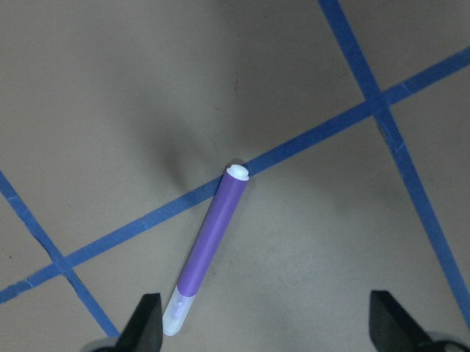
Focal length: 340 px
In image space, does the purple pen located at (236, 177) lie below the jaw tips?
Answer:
no
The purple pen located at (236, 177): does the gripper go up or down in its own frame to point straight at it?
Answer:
up
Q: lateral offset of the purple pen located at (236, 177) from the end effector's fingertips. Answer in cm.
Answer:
left: 1.3cm
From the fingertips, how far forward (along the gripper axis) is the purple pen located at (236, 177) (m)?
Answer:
~0.056m
